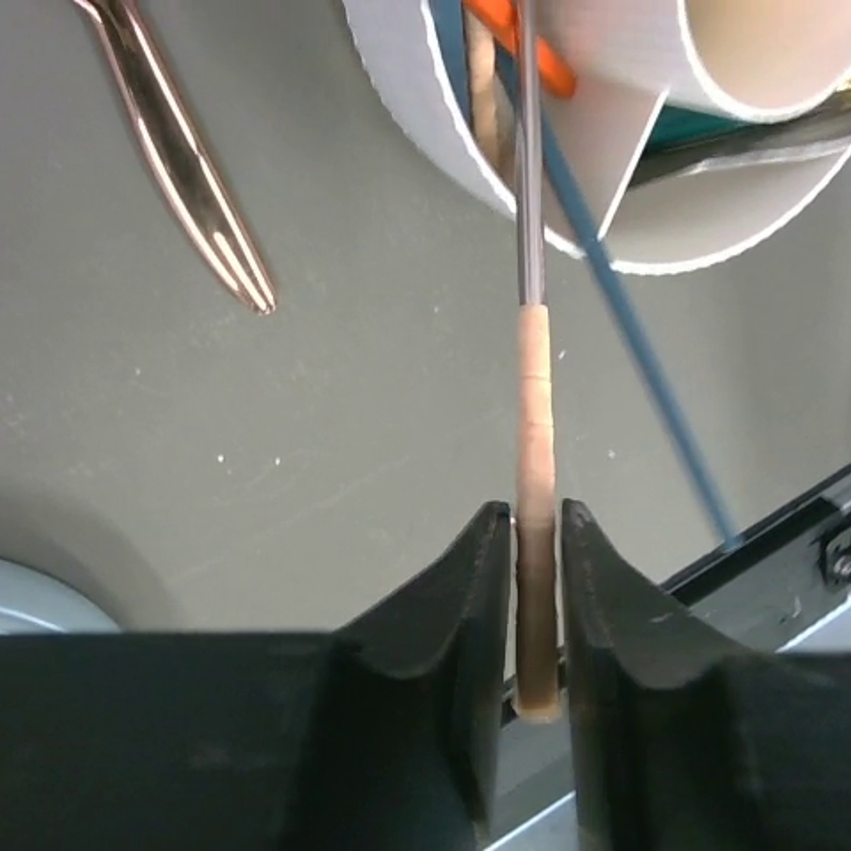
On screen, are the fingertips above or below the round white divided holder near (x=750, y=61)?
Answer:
below
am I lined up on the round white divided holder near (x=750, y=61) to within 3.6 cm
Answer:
no
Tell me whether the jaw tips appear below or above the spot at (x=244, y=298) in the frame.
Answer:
below
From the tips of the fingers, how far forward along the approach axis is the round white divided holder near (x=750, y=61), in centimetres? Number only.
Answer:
9.4
